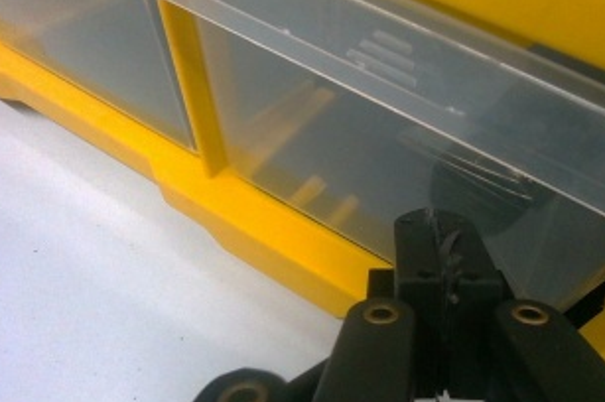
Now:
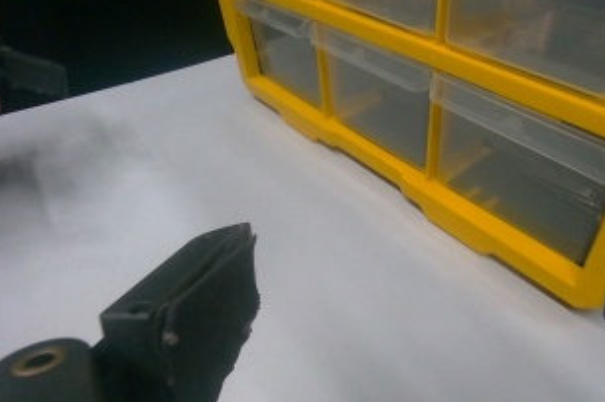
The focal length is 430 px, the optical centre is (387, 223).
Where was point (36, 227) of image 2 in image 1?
out of view
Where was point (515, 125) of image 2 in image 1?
[386, 60]
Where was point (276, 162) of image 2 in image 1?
out of view
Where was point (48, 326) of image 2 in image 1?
out of view
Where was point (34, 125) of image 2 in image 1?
out of view
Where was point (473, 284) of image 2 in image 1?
hidden
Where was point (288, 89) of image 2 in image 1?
out of view
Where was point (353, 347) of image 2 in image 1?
out of view
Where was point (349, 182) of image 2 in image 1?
[52, 180]
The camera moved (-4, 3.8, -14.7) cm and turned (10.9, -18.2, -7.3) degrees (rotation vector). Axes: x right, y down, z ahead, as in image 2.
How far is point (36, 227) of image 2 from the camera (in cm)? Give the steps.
Match in image 1: out of view, so can't triangulate
Estimated depth ≈ 31.0 cm
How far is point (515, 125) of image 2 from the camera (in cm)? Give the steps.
Match in image 1: (386, 60)
Lens distortion: small
Without the rotation = (386, 60) rotated by (-10.9, 18.2, 7.3) degrees = (540, 152)
Parallax in y = 152 - 125 = 27 px
Pixels from centre = 152 - 223 = -71 px
Depth = (focal length * move down - pixels from centre * move ahead) / parallax = (430 * 3.8 - (-71) * (-14.7)) / 27 = (1634 - 1043.7) / 27 = 590.3 / 27 = 21.9 cm
